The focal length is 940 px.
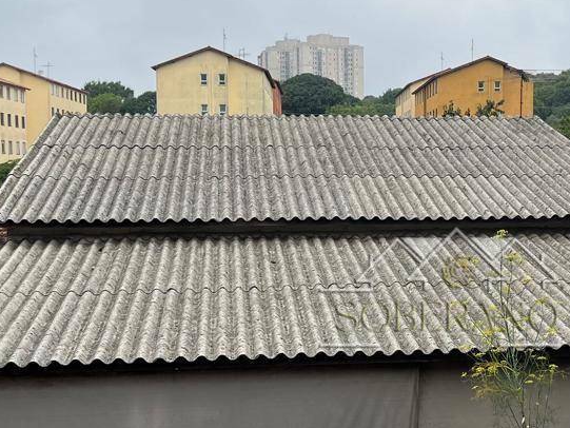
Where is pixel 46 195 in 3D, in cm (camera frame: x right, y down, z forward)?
(-323, -24, 1348)

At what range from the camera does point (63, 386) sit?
9493mm

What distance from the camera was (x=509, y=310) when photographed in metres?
10.1

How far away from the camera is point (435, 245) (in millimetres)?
12357

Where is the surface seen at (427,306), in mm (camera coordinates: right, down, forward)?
(1583, 1026, 10355)

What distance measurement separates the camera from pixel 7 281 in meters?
11.3

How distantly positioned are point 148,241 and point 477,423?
5160 mm

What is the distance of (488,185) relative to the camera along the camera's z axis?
1418 cm

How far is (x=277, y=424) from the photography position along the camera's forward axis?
9584 millimetres

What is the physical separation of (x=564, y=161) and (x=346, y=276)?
18.5ft

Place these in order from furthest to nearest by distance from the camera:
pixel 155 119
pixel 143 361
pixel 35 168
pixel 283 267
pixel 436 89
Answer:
1. pixel 436 89
2. pixel 155 119
3. pixel 35 168
4. pixel 283 267
5. pixel 143 361

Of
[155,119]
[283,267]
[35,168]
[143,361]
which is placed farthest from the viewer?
[155,119]

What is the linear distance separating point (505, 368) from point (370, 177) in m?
5.72

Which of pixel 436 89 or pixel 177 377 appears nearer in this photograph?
pixel 177 377

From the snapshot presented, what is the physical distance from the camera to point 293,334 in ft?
31.8

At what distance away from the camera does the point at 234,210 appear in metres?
12.9

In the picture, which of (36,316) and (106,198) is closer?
(36,316)

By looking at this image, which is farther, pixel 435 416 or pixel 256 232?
pixel 256 232

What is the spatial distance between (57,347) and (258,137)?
24.3ft

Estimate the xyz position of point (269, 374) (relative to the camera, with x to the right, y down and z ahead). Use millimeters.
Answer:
(-148, 1626, 9573)

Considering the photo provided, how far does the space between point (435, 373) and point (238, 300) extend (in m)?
2.39

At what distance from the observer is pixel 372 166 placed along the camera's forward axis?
14.9 m

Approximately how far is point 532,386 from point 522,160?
6420 mm
